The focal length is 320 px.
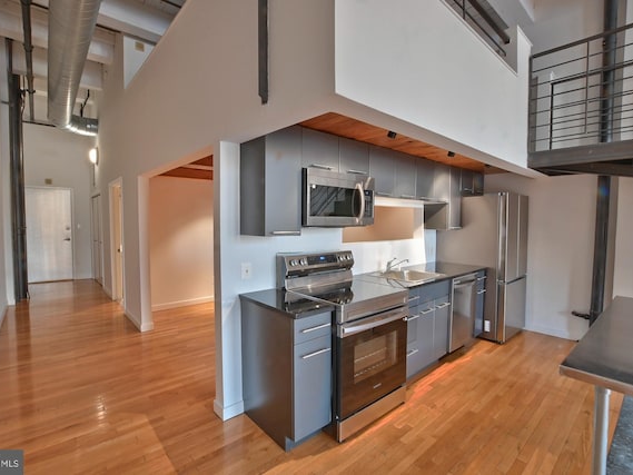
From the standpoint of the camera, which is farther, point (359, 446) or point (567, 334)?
point (567, 334)

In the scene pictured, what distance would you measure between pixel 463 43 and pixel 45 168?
8437 millimetres

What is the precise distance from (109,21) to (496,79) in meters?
4.27

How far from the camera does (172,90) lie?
286 centimetres

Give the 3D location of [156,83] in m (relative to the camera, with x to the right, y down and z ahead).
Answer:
(-1.66, -1.59, 3.22)

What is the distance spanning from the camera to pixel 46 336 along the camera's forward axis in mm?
3780

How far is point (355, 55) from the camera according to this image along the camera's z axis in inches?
58.3

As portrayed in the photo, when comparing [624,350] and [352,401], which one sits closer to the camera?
[624,350]

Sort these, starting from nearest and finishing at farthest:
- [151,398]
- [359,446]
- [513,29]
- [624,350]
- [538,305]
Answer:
[624,350] → [359,446] → [151,398] → [513,29] → [538,305]

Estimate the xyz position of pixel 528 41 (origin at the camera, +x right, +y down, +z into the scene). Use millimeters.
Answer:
(2394, -2213, 3706)

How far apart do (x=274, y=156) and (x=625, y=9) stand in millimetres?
4164

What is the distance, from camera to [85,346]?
3518 mm

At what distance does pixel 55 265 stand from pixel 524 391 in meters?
8.95

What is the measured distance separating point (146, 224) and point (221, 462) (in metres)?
2.99

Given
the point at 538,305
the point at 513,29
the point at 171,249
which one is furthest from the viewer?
the point at 171,249

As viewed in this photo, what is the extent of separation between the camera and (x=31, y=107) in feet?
17.5

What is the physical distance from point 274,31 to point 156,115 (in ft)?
7.06

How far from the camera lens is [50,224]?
6997 millimetres

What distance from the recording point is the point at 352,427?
2110mm

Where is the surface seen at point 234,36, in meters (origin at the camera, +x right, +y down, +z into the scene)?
(-0.52, -1.26, 1.97)

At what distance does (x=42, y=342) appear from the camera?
3.61 meters

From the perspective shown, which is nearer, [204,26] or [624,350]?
[624,350]

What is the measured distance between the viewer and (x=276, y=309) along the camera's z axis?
6.54ft
